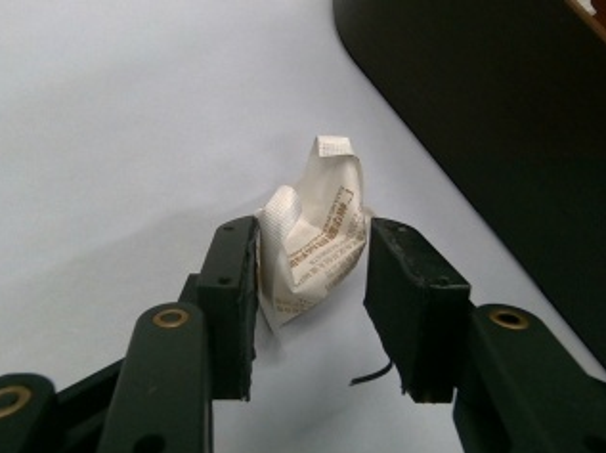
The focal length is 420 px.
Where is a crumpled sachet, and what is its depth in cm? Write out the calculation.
Location: (312, 234)
Edge pixels: (260, 299), (361, 168)
Apparent span = sqrt((361 - 260)**2 + (299 - 168)**2) = 165 px
Real span ~ 3.8 cm
Depth = focal length * real span / apparent span = 420 * 3.8 / 165 = 9.7 cm
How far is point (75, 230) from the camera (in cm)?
11.8
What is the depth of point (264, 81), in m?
0.142
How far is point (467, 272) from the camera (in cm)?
13.3
